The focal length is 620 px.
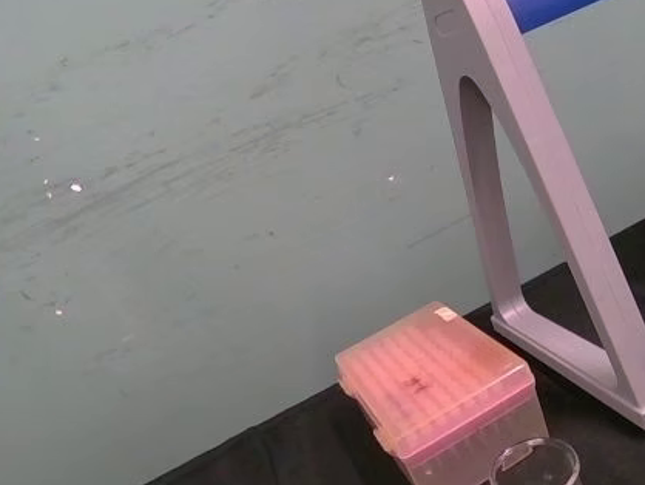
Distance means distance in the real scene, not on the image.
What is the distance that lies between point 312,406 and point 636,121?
1.964ft

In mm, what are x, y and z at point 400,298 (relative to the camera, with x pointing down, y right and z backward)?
(69, 96, -744)

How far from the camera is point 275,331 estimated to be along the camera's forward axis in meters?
0.724

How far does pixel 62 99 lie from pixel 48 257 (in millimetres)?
158

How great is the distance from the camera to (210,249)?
0.684 m

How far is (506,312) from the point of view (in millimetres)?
383

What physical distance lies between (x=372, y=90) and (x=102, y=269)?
1.139 feet

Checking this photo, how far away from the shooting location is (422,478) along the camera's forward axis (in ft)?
0.909

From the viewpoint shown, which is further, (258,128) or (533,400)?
(258,128)

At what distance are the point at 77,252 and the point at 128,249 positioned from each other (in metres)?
0.049

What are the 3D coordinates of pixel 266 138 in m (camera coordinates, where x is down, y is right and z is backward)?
(-0.111, -0.058, -0.671)

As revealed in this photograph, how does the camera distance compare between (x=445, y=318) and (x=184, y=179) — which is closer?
(x=445, y=318)

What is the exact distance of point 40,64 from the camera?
61.0 cm

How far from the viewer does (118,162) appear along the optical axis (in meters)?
0.643

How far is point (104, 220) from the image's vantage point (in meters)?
0.653

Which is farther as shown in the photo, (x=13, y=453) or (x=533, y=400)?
(x=13, y=453)

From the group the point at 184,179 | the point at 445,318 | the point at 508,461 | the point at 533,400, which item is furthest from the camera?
the point at 184,179

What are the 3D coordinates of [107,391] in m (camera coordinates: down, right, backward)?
(0.167, -0.238, -0.698)

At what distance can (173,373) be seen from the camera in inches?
27.88

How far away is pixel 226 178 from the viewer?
2.202 feet

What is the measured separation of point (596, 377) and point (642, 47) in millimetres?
600

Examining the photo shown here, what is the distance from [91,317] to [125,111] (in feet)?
0.719

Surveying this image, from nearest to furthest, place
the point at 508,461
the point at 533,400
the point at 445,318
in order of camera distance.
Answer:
the point at 508,461
the point at 533,400
the point at 445,318
